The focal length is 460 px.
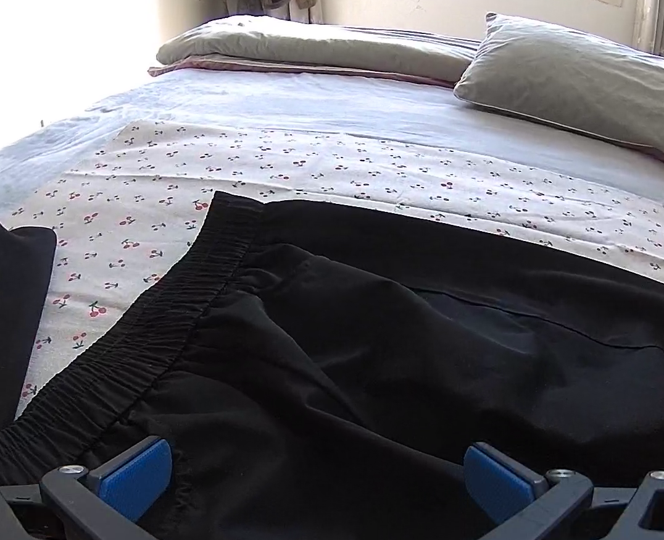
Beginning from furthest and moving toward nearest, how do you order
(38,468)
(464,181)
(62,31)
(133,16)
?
(133,16) → (62,31) → (464,181) → (38,468)

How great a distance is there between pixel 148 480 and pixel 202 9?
2472 mm

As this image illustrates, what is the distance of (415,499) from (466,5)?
246.1cm

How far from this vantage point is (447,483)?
0.158 meters

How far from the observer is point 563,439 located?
0.172 m

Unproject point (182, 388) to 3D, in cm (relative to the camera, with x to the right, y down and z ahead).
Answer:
(-7.0, 5.4, 20.0)

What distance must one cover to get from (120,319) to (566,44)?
2.996 feet

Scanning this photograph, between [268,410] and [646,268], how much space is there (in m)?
0.360

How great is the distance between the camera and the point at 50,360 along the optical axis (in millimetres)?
242

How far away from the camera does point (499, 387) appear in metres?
0.189

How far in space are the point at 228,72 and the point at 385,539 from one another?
41.89 inches

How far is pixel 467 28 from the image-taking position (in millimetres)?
2072

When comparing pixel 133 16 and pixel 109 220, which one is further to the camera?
pixel 133 16

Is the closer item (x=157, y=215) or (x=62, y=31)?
(x=157, y=215)

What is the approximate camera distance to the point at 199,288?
0.268m

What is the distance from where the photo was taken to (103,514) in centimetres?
6.7

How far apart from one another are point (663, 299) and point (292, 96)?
2.254 feet

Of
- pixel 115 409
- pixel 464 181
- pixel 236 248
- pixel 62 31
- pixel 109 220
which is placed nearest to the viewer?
pixel 115 409

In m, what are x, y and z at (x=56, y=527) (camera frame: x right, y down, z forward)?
(-0.057, 0.050, 0.070)

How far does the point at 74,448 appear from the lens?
0.542ft

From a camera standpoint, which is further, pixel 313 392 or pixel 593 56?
pixel 593 56

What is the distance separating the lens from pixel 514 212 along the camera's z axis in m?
0.413

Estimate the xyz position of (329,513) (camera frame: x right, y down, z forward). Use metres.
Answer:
(0.000, 0.089, 0.152)
